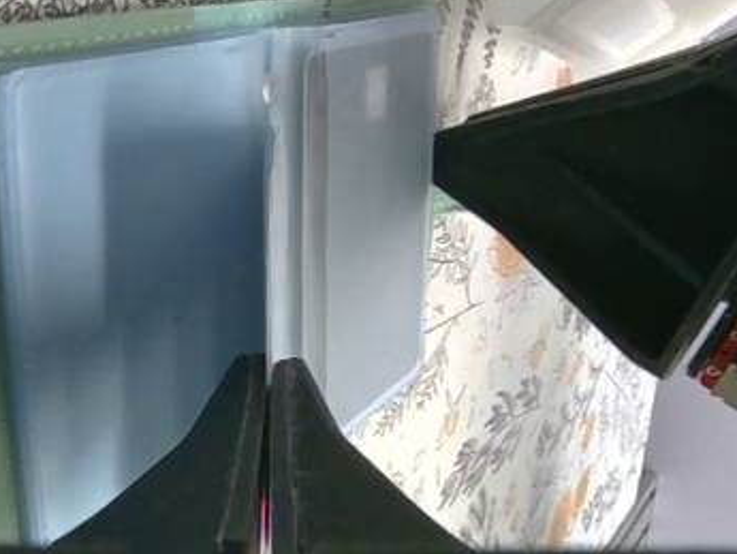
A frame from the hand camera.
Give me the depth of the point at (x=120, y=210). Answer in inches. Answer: about 5.4 inches
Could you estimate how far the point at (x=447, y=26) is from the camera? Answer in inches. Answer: about 9.8 inches
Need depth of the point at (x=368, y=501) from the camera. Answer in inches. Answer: about 3.4 inches
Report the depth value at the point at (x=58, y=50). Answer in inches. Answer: about 5.0 inches
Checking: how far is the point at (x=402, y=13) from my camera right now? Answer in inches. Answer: about 8.3 inches
